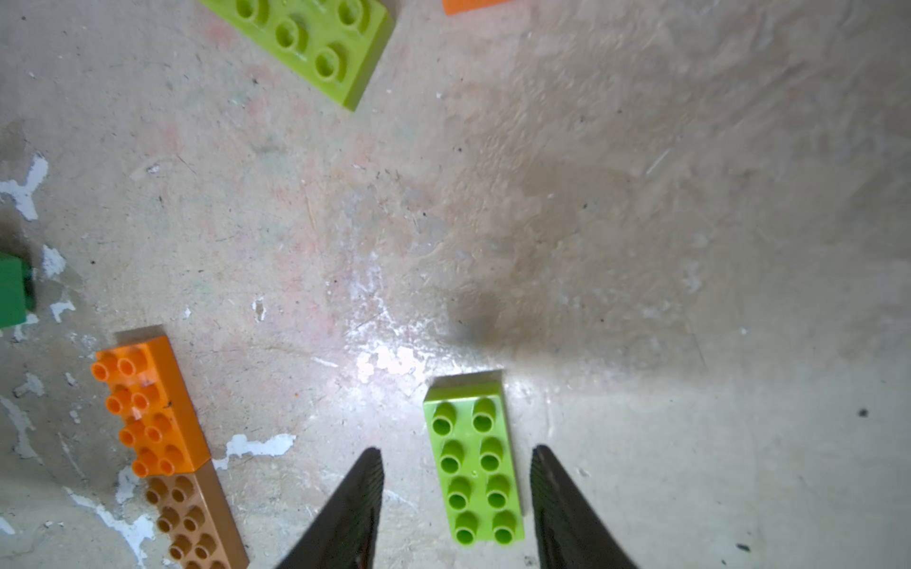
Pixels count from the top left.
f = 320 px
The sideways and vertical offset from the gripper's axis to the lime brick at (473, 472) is 0.007 meters to the right and 0.033 meters down.
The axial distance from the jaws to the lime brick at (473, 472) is 0.021 meters.
